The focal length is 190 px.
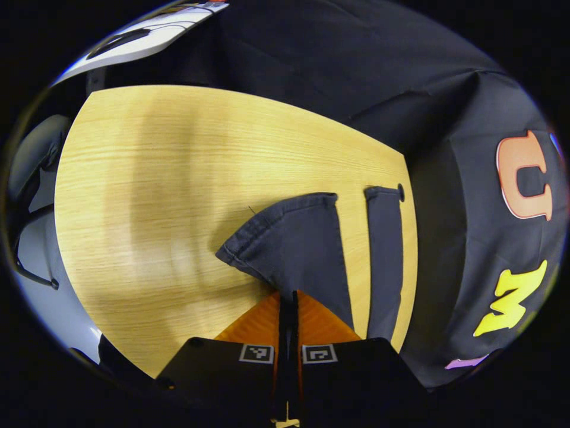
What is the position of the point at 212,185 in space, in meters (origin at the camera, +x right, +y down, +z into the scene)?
(-0.064, -0.029, 0.159)

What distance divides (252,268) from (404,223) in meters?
0.461

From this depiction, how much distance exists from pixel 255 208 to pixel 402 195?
1.544 ft

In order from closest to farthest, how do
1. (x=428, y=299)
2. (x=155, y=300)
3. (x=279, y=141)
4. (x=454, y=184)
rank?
(x=155, y=300), (x=279, y=141), (x=454, y=184), (x=428, y=299)

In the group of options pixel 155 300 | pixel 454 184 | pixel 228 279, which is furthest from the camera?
pixel 454 184

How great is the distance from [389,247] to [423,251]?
307 millimetres

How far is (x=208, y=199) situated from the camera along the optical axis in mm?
155

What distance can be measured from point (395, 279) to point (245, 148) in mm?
448

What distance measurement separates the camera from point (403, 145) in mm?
535

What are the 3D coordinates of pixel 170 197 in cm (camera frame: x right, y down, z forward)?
(-9.3, -1.6, 13.4)

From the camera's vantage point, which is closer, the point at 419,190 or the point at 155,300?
the point at 155,300

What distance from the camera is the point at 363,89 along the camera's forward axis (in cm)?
46.7

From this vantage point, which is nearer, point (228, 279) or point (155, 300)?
point (155, 300)

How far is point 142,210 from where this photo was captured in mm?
118

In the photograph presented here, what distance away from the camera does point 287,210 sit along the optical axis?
197 millimetres

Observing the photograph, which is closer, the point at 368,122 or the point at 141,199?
the point at 141,199

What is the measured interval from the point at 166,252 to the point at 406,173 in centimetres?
67.4

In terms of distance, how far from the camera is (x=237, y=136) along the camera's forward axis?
0.177m

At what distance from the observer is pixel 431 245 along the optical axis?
49.1 centimetres

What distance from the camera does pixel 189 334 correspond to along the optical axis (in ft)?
0.401

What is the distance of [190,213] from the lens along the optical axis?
0.144 metres

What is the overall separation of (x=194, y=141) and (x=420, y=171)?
644 mm

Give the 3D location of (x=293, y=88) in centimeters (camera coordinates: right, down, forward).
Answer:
(2.2, -50.1, 53.4)
